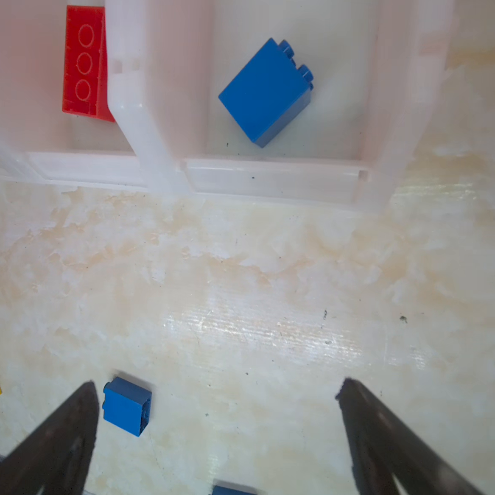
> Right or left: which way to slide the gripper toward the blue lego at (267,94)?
I'm going with right.
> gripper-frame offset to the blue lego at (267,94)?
The gripper should go 2.8 cm to the right, 8.2 cm up and 10.4 cm forward.
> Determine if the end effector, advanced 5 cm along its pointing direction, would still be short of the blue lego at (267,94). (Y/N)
Y
